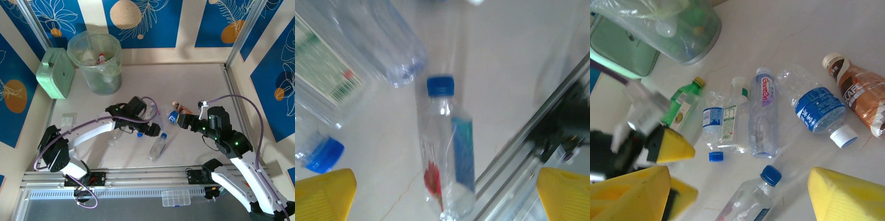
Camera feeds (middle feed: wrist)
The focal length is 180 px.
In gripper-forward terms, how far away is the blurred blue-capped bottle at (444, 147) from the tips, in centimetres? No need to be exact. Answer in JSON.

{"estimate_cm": 9}

